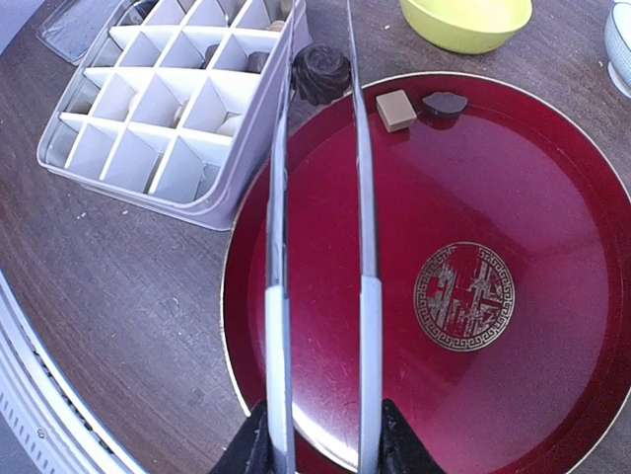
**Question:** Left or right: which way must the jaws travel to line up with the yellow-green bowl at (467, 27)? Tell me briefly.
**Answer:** Going by the photo, right.

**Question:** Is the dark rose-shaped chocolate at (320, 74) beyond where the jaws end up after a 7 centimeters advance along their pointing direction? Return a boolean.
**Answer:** False

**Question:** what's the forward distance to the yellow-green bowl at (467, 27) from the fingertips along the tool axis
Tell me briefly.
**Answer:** About 16.1 centimeters along the axis.

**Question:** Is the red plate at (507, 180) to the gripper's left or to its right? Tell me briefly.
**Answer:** Should be right.

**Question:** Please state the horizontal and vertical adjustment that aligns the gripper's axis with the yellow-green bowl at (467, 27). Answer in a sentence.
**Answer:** To center the yellow-green bowl at (467, 27) on the tool axis, the gripper moves 9.8 centimeters right and 14.3 centimeters up.

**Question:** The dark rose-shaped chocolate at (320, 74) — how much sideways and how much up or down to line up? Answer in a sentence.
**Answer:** Move the gripper 0.2 centimeters left and 9.4 centimeters up.

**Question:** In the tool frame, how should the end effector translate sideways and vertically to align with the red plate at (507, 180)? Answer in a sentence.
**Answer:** To line the gripper up with the red plate at (507, 180) in its own frame, it should move 12.9 centimeters right and 3.9 centimeters up.

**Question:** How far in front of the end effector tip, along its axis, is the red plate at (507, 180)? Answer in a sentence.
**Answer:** It's 14.3 centimeters.

